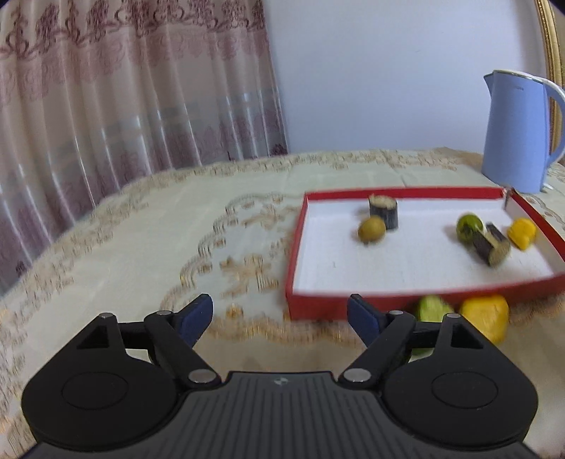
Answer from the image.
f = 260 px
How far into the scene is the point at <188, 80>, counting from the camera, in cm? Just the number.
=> 82
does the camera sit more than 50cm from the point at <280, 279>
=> no
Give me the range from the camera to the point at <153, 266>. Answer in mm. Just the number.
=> 307
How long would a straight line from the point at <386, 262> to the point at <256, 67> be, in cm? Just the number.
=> 123
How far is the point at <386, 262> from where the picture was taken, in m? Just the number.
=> 0.25
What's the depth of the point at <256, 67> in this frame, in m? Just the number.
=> 1.11
